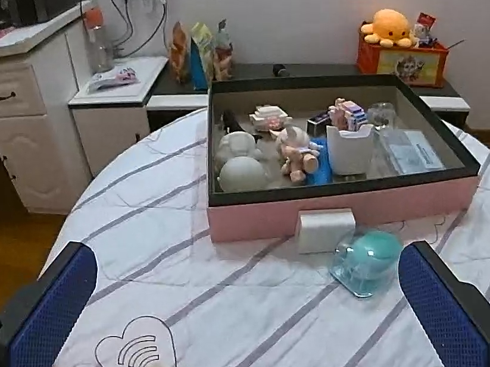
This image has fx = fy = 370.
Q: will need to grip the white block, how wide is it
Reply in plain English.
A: It's about 55 mm across.
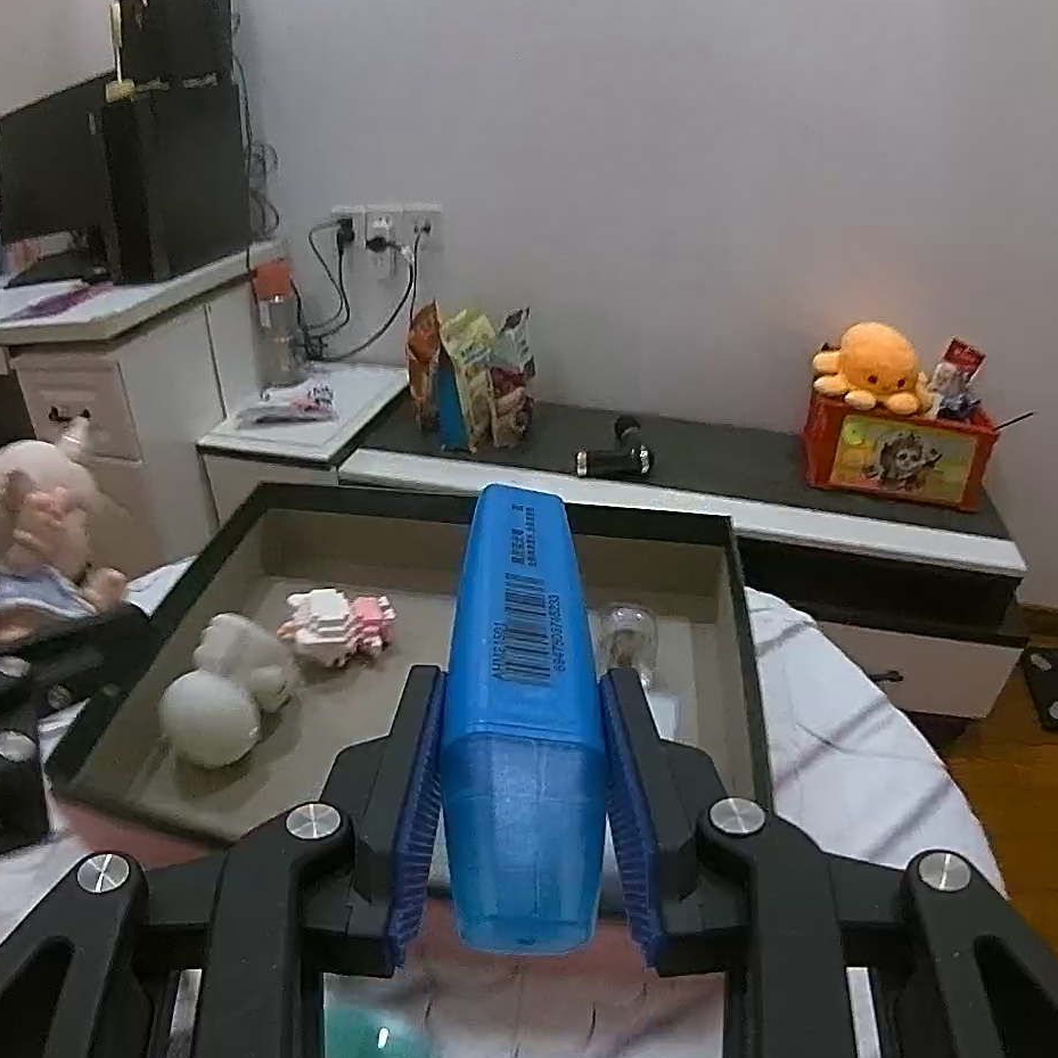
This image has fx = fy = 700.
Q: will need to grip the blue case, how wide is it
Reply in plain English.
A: It's about 25 mm across.
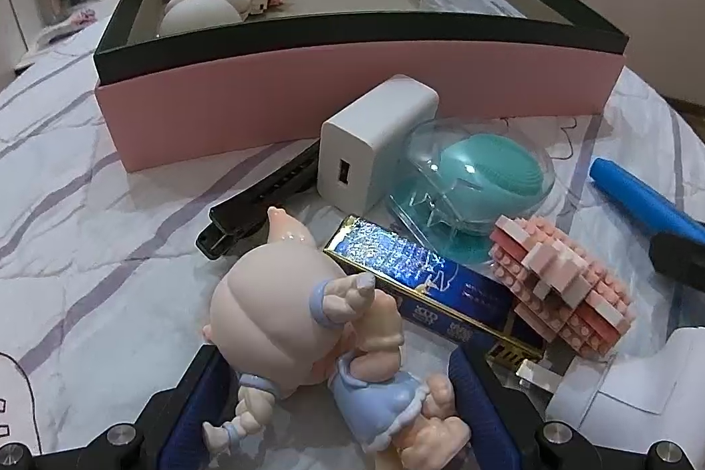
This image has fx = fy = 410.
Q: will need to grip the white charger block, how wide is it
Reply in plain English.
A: It's about 30 mm across.
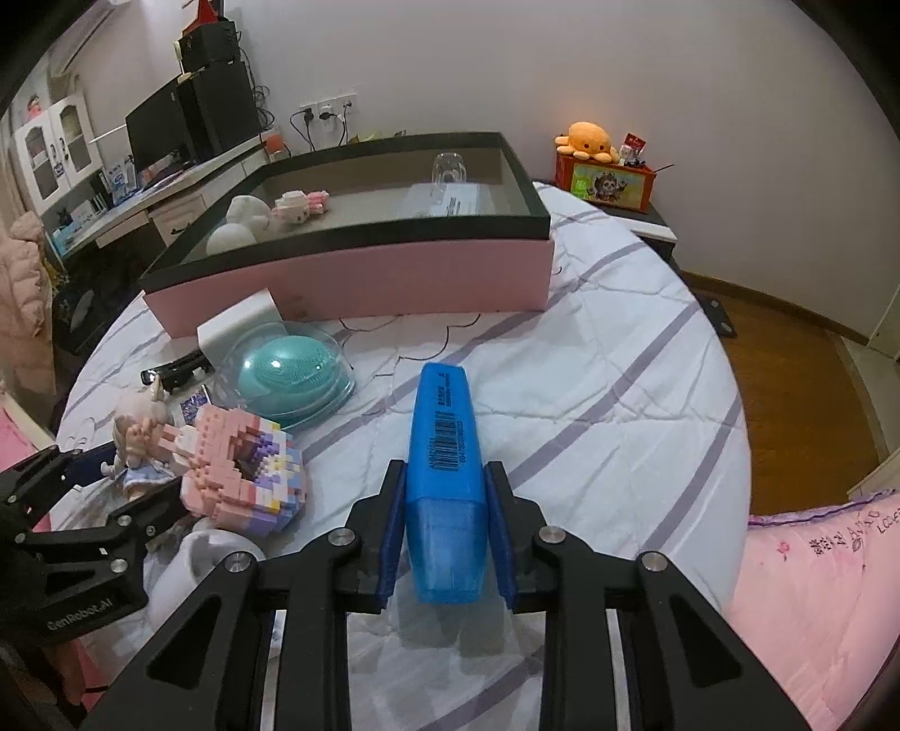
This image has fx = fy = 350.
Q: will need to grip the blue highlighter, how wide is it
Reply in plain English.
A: It's about 26 mm across.
